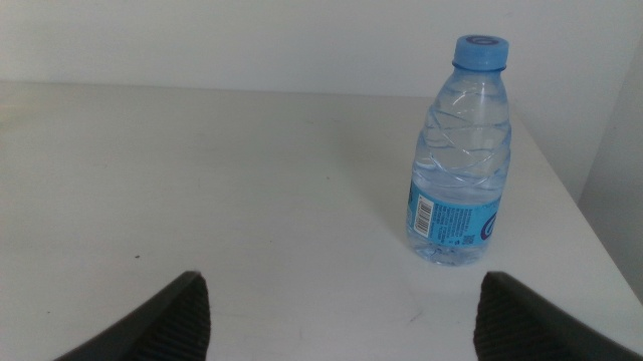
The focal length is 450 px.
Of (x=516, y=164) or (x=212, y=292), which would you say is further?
(x=516, y=164)

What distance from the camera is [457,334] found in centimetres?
29.3

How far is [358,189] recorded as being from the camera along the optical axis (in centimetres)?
43.6

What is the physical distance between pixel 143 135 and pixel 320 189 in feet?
0.743

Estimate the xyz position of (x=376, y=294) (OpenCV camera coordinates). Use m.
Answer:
(0.039, 0.081, 0.322)

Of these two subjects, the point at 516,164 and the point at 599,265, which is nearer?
the point at 599,265

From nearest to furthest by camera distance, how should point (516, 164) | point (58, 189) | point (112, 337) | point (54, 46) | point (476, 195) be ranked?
1. point (112, 337)
2. point (476, 195)
3. point (58, 189)
4. point (516, 164)
5. point (54, 46)

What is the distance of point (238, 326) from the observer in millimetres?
298

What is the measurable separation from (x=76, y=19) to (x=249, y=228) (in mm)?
427

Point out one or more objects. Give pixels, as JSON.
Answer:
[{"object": "water bottle", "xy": [462, 155]}]

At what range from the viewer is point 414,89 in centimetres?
62.7

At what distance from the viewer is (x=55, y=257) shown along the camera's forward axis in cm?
35.1

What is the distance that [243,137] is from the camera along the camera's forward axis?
20.44 inches

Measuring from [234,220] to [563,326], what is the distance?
32.9 cm

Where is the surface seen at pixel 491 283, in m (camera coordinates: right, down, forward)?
(0.040, 0.025, 0.108)

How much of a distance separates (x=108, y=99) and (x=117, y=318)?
38.4 cm

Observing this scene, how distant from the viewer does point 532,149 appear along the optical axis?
0.516 meters

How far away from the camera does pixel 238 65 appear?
623 millimetres
